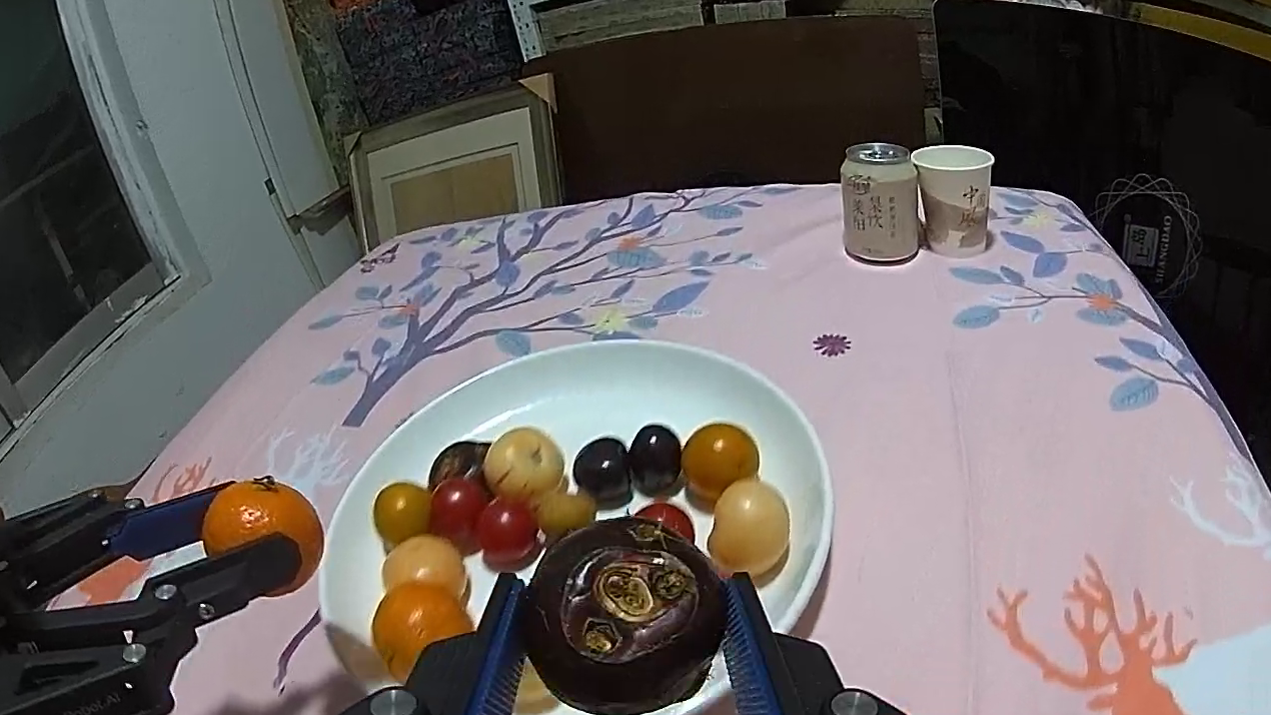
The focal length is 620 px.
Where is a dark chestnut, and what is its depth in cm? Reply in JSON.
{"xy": [624, 617], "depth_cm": 11.0}
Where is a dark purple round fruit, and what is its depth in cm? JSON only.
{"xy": [602, 477], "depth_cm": 30.8}
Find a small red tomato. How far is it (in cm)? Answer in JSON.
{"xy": [458, 504], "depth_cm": 30.2}
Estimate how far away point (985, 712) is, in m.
0.195
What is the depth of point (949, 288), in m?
0.419
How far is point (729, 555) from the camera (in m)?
0.253
